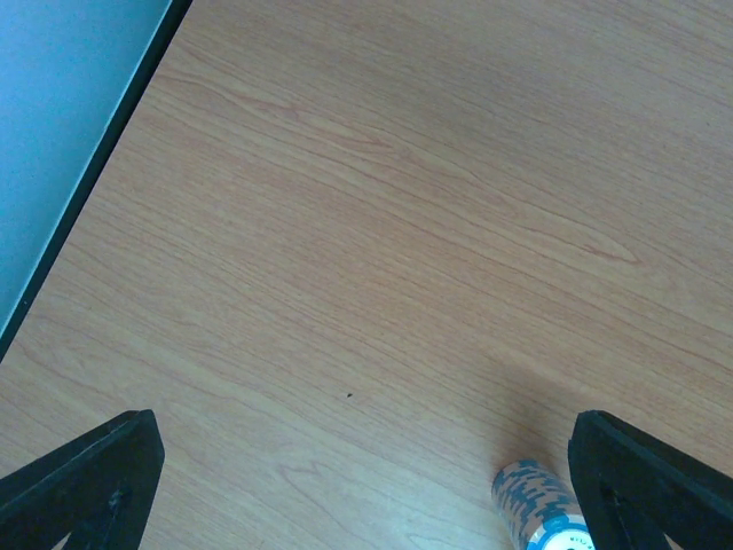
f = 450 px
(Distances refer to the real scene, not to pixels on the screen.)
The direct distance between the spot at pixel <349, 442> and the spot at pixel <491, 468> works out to 83 mm.
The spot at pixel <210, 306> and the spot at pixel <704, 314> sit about 290 mm from each other.
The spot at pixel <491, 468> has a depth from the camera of 257 mm.
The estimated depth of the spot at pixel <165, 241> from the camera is 282 mm.
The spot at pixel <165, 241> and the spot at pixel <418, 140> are 170 mm apart.
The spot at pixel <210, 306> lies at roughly 277 mm from the camera.
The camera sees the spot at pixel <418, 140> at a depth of 272 mm.
